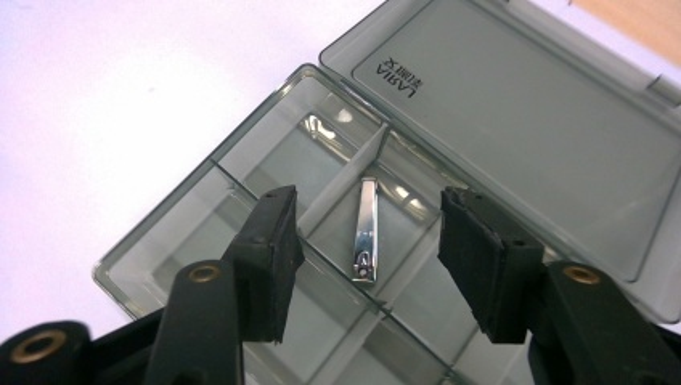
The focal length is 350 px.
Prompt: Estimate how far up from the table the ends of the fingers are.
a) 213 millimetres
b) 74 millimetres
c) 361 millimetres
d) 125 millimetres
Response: b

